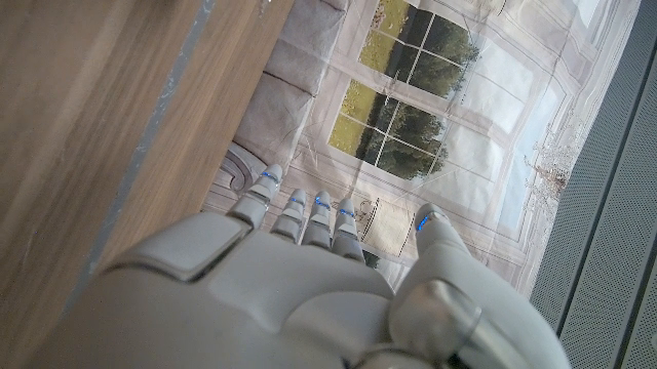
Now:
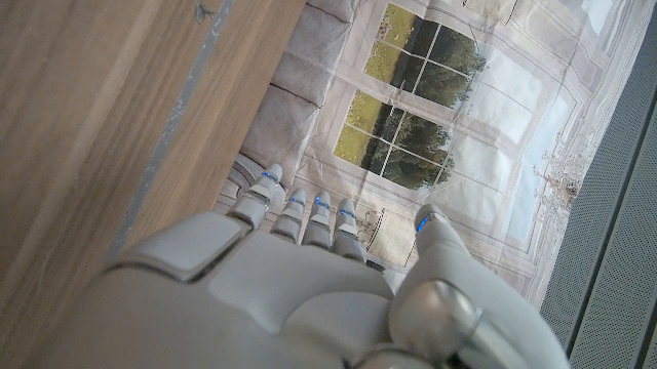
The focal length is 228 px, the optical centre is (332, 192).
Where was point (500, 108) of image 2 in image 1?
[492, 98]
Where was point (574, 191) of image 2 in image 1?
[563, 181]
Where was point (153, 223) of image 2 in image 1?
[144, 208]
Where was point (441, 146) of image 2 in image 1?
[435, 135]
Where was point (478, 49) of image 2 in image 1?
[472, 39]
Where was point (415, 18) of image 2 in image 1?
[409, 8]
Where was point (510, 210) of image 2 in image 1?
[502, 200]
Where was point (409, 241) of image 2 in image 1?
[402, 231]
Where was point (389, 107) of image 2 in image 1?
[384, 96]
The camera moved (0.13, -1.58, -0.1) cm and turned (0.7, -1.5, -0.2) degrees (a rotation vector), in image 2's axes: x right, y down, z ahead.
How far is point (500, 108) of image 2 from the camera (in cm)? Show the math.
In image 1: (492, 98)
Lens distortion: small, but non-square pixels can throw off triangulation
Depth by eye ≈ 52.8 cm
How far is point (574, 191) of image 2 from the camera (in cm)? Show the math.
In image 1: (563, 181)
Lens distortion: small
Without the rotation = (563, 181) rotated by (-0.7, 1.5, 0.2) degrees = (575, 184)
Disparity in y = 184 - 191 = -7 px, too small to triangulate
Depth by eye ≈ 65.3 cm
